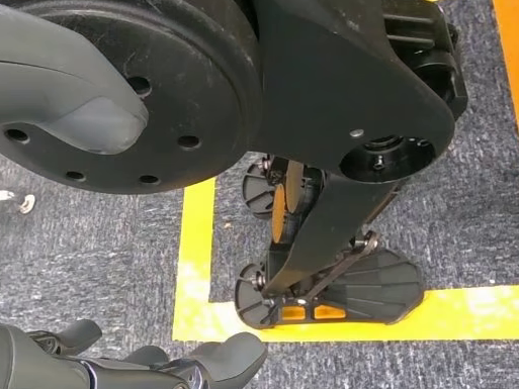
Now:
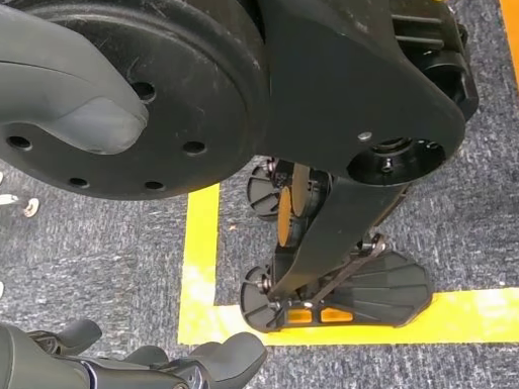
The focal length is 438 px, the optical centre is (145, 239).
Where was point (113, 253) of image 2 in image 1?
[109, 249]
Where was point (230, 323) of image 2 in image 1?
[224, 320]
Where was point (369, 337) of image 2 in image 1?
[361, 334]
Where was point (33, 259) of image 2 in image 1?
[29, 255]
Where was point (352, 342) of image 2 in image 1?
[345, 338]
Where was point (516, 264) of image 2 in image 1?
[506, 262]
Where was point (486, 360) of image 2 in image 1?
[475, 356]
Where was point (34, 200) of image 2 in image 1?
[31, 196]
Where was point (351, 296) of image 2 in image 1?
[344, 293]
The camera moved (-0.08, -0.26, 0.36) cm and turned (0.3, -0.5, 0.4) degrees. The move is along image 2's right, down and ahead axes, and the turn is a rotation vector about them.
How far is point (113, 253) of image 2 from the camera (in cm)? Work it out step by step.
Match in image 1: (109, 249)
Lens distortion: small
Without the rotation = (109, 249) rotated by (-0.3, 0.5, -0.4) degrees = (113, 252)
Parallax in y = 252 - 253 = -1 px, too small to triangulate
Depth by eye ≈ 98.2 cm
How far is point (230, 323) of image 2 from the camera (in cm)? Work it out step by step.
Match in image 1: (224, 320)
Lens distortion: small
Without the rotation = (224, 320) rotated by (-0.3, 0.5, -0.4) degrees = (229, 322)
Parallax in x = 229 - 230 = -1 px, too small to triangulate
Depth by eye ≈ 76.7 cm
